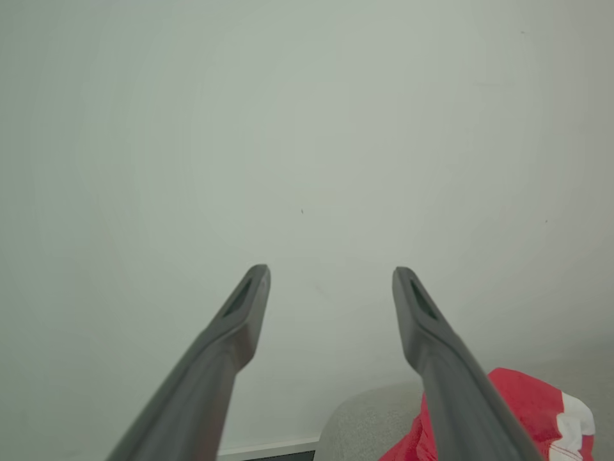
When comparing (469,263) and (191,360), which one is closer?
(191,360)

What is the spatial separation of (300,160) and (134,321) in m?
0.462

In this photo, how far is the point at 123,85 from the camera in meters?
0.596

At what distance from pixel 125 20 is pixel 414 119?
1.791 ft

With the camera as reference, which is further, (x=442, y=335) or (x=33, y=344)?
(x=33, y=344)

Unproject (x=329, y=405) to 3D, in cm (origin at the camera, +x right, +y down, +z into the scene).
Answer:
(5.0, 40.3, 68.6)

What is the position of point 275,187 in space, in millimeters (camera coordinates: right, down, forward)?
(-59, -83, 627)

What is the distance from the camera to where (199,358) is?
0.072 metres

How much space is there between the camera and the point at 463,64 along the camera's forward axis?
0.610 meters

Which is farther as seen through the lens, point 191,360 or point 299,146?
point 299,146

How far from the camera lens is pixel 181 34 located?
59.0 centimetres

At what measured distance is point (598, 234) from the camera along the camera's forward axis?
662 mm

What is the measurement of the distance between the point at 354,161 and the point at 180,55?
1.192 ft

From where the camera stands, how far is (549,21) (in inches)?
23.76

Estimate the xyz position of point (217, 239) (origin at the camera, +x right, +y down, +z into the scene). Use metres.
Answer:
(-0.174, 0.020, 0.634)

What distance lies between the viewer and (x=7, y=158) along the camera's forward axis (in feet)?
1.973

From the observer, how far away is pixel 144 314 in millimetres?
644

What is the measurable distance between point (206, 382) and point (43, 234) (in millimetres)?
725

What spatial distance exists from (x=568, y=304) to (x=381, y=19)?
0.761m

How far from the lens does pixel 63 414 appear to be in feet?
2.162

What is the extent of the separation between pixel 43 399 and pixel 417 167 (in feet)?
3.000
